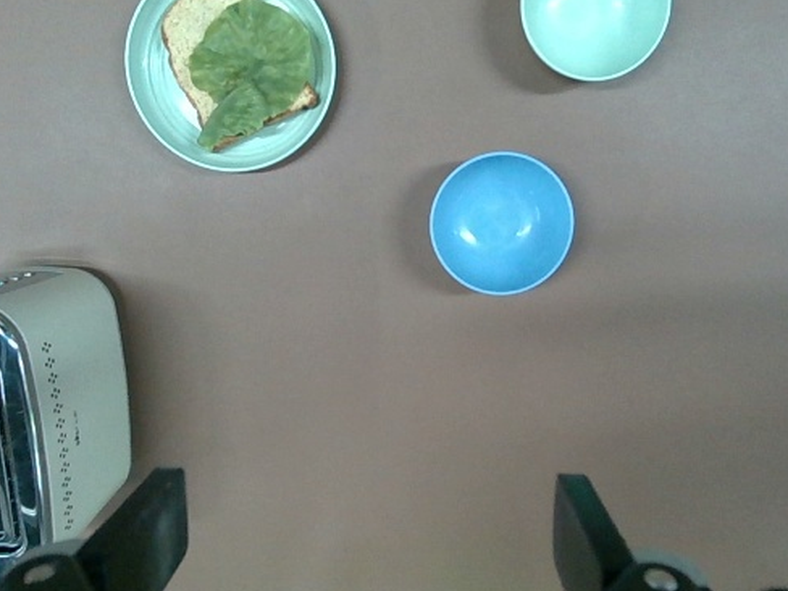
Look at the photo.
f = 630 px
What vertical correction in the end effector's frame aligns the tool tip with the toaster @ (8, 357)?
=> 1.2in down
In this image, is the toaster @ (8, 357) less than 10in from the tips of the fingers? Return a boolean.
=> False
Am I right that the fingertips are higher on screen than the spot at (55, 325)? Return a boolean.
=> False
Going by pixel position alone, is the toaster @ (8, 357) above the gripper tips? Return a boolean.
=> True
